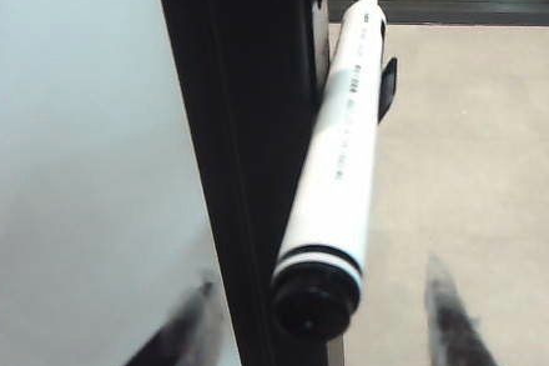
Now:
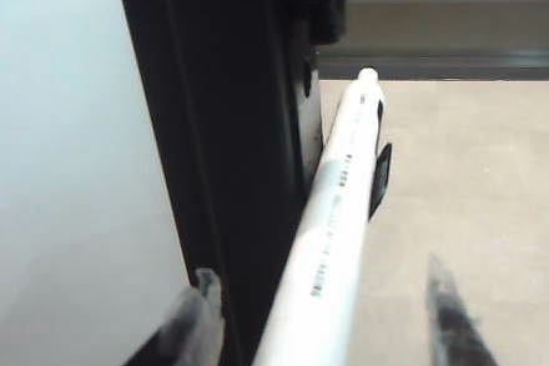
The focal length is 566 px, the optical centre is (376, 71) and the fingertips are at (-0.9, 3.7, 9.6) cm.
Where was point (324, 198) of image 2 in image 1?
[338, 102]
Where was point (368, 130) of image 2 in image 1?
[374, 45]
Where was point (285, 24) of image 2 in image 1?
out of view
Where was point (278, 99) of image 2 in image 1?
[297, 7]
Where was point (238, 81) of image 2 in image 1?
out of view
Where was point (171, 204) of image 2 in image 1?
[189, 125]
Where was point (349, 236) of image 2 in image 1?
[364, 135]
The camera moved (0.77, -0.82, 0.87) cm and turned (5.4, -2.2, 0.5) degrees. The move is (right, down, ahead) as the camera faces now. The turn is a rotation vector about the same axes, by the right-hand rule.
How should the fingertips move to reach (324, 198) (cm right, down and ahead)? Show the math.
Match in image 1: (338, 102)
Lens distortion: small
Corrected for the turn = (338, 102) rotated by (-5.4, 2.2, -0.5) degrees = (360, 156)
Parallax in y = 156 - 198 = -42 px
Pixels from centre = 156 - 71 = 85 px
Depth = (focal length × move down - pixels from centre × move ahead) / parallax = (566 × (-0.82) - 85 × 0.87) / (-42) = (-464.12 - 73.95) / (-42) = -538.07 / (-42) = 12.8 cm
Right of the camera = (x - centre x) × depth / focal length = (324 - 376) × 12.8 / 566 = -1.2 cm
Down from the camera = (y - centre y) × depth / focal length = (198 - 71) × 12.8 / 566 = 2.9 cm
From the fingertips = (right, down, depth) - fingertips = (-1.2, 2.9, 12.8) - (-0.9, 3.7, 9.6) = (-0.3, -0.8, 3.2) cm
Would closing now pinch that exact spot? no
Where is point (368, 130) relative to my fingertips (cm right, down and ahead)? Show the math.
Match in image 1: (374, 45)
Lens distortion: small
Corrected for the turn = (374, 45) rotated by (-5.4, 2.2, -0.5) degrees = (396, 98)
Parallax in y = 98 - 130 = -32 px
Pixels from centre = 98 - 71 = 27 px
Depth = (focal length × move down - pixels from centre × move ahead) / parallax = (566 × (-0.82) - 27 × 0.87) / (-32) = (-464.12 - 23.49) / (-32) = -487.61 / (-32) = 15.2 cm
Right of the camera = (x - centre x) × depth / focal length = (368 - 376) × 15.2 / 566 = -0.2 cm
Down from the camera = (y - centre y) × depth / focal length = (130 - 71) × 15.2 / 566 = 1.6 cm
From the fingertips = (right, down, depth) - fingertips = (-0.2, 1.6, 15.2) - (-0.9, 3.7, 9.6) = (0.7, -2.1, 5.6) cm
Would closing now pinch that exact spot? no
